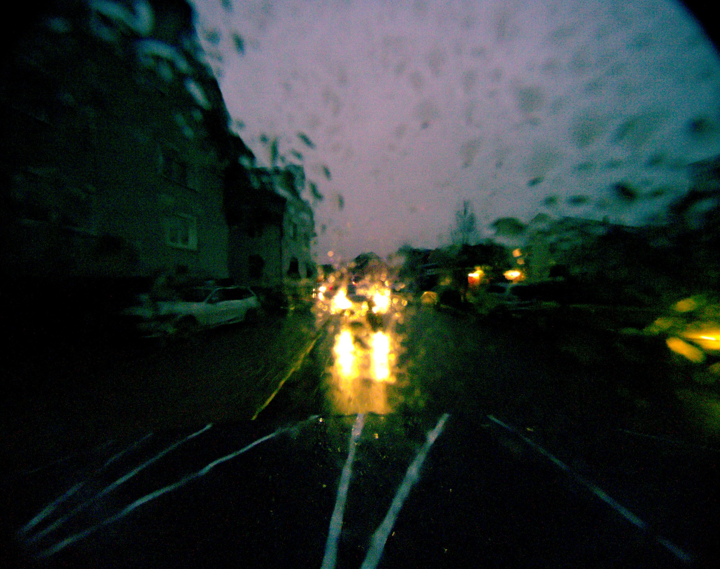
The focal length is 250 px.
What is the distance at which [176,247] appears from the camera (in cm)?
902

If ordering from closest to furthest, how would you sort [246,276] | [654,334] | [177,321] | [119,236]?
[654,334] → [177,321] → [119,236] → [246,276]

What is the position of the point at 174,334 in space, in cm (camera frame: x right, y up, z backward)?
(-465, -116, -631)

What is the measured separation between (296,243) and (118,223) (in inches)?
517

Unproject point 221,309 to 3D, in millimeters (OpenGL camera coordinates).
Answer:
(-4345, -695, -7838)

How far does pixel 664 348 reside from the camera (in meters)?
4.51

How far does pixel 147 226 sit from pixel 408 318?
1058 centimetres

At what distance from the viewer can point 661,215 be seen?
8.97 m

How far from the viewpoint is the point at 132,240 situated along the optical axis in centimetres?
740

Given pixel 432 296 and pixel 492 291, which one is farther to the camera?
pixel 432 296

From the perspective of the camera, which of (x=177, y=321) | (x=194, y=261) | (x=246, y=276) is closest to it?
(x=177, y=321)

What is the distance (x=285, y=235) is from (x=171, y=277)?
9.32 m

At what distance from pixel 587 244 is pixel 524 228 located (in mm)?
7269

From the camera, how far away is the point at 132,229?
24.2 feet

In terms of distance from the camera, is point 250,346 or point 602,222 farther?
point 602,222

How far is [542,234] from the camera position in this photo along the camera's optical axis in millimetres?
30801

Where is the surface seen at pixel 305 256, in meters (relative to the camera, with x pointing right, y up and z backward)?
(-4.94, 2.71, -22.15)

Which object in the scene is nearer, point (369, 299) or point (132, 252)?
point (132, 252)

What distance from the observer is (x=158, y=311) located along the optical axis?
6539mm

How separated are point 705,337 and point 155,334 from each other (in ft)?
35.2

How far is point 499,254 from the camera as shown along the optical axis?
45857 mm

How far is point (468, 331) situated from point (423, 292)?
27.3 metres

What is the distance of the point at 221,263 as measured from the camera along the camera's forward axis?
11.0 meters
